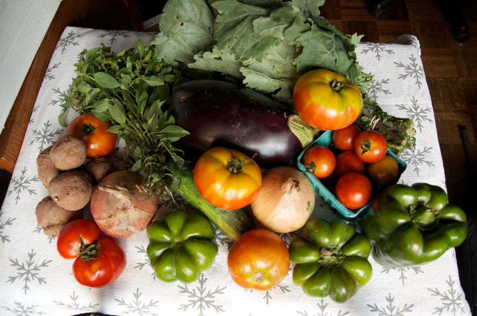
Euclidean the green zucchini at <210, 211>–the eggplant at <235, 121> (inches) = 5
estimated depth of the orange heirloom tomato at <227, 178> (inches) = 16
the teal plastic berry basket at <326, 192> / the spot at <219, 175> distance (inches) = 6
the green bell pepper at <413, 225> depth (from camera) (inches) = 16
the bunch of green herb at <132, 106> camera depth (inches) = 20
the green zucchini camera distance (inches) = 19
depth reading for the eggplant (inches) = 19
